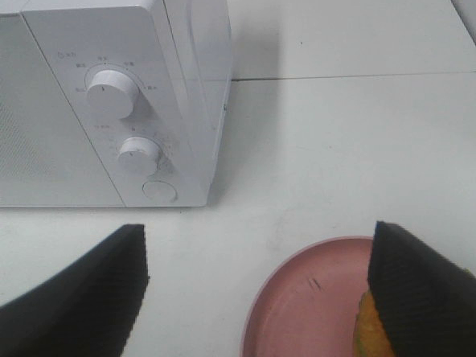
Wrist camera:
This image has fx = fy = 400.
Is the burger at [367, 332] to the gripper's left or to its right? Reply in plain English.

The burger at [367, 332]? right.

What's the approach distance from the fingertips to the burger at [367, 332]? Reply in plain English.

About 11.7 cm.

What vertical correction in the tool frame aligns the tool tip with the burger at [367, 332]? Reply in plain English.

Looks like 15.1 cm down.

